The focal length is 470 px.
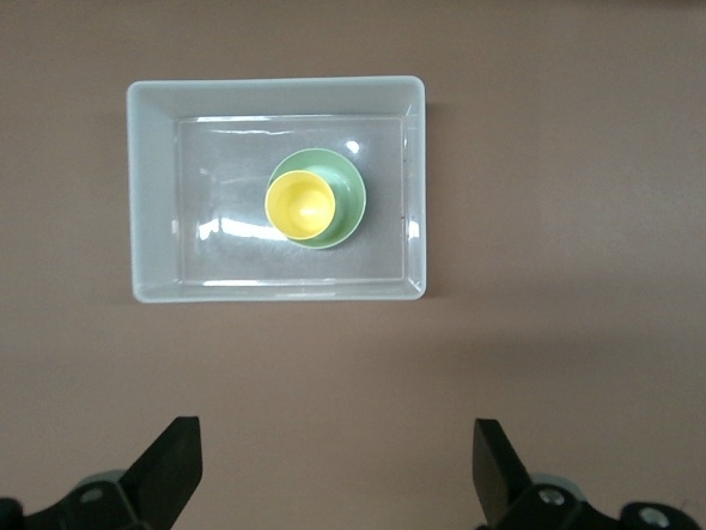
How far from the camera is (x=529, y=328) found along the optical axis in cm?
59.9

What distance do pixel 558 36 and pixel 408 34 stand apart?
0.193 m

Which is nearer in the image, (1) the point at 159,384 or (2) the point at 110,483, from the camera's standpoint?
(2) the point at 110,483

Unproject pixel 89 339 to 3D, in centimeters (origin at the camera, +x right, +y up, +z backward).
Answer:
(-34.8, -9.8, -61.6)

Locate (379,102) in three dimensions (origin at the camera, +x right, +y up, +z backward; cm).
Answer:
(3.3, 19.5, -55.7)

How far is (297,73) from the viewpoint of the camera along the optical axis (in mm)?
602

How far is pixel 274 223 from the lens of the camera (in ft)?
1.694

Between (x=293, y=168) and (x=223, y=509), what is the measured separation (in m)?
0.459

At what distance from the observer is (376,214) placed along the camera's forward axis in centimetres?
60.3

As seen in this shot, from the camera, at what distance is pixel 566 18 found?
1.934 feet

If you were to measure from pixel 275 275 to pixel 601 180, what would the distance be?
44.2cm

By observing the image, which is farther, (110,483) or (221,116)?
(221,116)

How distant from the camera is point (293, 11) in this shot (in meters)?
0.599

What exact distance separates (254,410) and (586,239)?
491 millimetres

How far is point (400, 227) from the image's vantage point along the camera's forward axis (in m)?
0.603

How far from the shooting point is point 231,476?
0.615 metres

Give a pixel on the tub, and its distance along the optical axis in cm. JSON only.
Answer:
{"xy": [152, 196], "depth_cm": 55.2}
